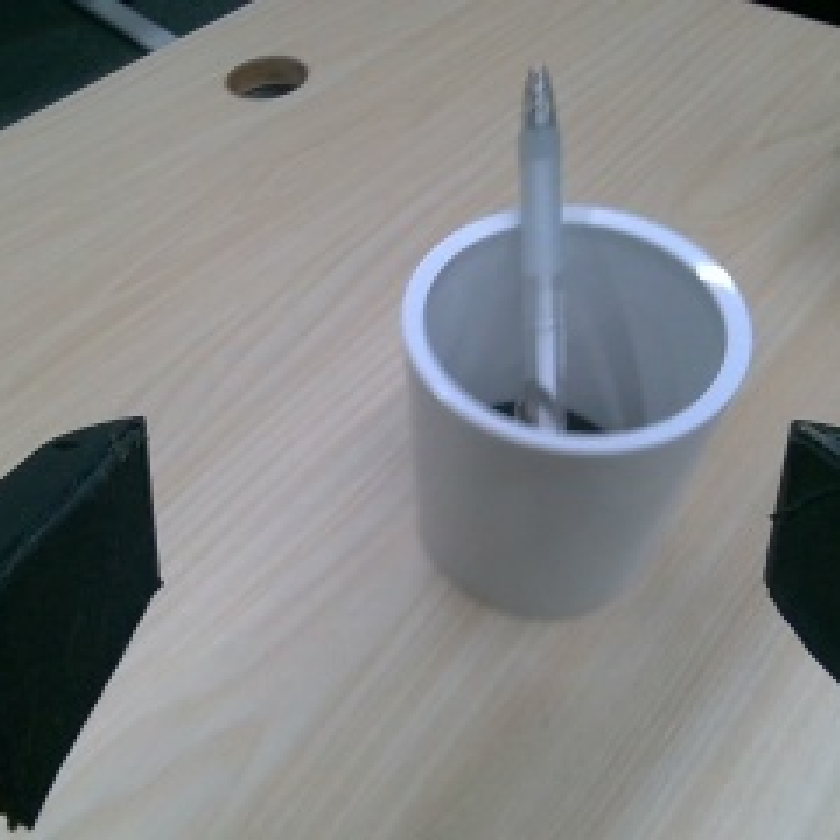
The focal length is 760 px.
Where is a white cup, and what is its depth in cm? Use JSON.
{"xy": [540, 502], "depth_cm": 18.7}
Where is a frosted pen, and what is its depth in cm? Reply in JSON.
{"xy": [540, 404], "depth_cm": 21.8}
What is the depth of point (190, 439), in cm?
29.5
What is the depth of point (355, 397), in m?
0.302
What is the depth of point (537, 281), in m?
0.206
